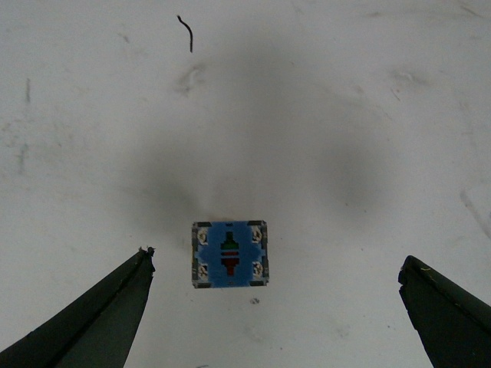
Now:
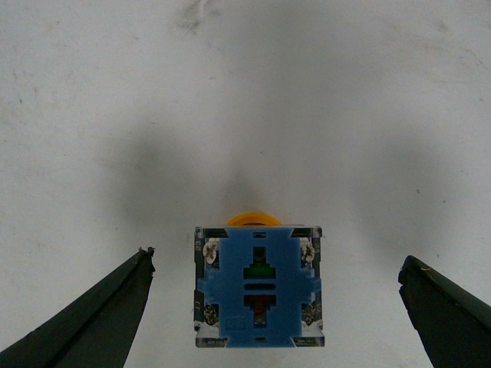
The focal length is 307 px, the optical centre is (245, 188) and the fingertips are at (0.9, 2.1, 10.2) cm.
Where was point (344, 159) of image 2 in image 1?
[293, 183]
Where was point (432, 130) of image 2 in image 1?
[355, 161]
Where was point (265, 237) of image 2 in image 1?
[233, 225]
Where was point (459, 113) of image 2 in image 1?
[373, 149]
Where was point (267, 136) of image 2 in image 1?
[239, 167]
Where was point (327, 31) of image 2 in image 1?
[281, 94]
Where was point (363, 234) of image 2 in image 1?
[309, 235]
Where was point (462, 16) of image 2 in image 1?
[373, 83]
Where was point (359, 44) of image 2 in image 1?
[303, 102]
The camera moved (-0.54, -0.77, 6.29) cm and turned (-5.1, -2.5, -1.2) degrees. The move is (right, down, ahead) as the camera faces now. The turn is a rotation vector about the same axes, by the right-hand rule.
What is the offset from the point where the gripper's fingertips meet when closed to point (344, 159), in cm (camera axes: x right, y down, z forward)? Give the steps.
Same point in image 1: (293, 183)
Lens distortion: small
Corrected for the turn = (293, 183) rotated by (5.1, 2.5, 1.2) degrees = (308, 157)
Disparity in x = 308 - 344 = -36 px
Pixels from centre = 308 - 245 = 63 px
Depth = (focal length * move right - pixels from centre * move ahead) / disparity = (307 * (-0.54) - 63 * 6.29) / (-36) = (-165.78 - 396.27) / (-36) = -562.05 / (-36) = 15.6 cm
Right of the camera = (x - centre x) * depth / focal length = (344 - 245) * 15.6 / 307 = 5.0 cm
Down from the camera = (y - centre y) * depth / focal length = (159 - 188) * 15.6 / 307 = -1.5 cm
From the fingertips = (right, down, depth) - fingertips = (5.0, -1.5, 15.6) - (0.9, 2.1, 10.2) = (4.1, -3.6, 5.4) cm
Between the fingers? no
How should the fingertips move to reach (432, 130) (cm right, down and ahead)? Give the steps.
Same point in image 1: (355, 161)
Lens distortion: small
Corrected for the turn = (355, 161) rotated by (5.1, 2.5, 1.2) degrees = (373, 135)
Disparity in x = 373 - 432 = -59 px
Pixels from centre = 373 - 245 = 128 px
Depth = (focal length * move right - pixels from centre * move ahead) / disparity = (307 * (-0.54) - 128 * 6.29) / (-59) = (-165.78 - 805.12) / (-59) = -970.9 / (-59) = 16.5 cm
Right of the camera ≈ 10.2 cm
Down from the camera ≈ -3.1 cm
From the fingertips = (right, down, depth) - fingertips = (10.2, -3.1, 16.5) - (0.9, 2.1, 10.2) = (9.3, -5.2, 6.3) cm
Between the fingers? no
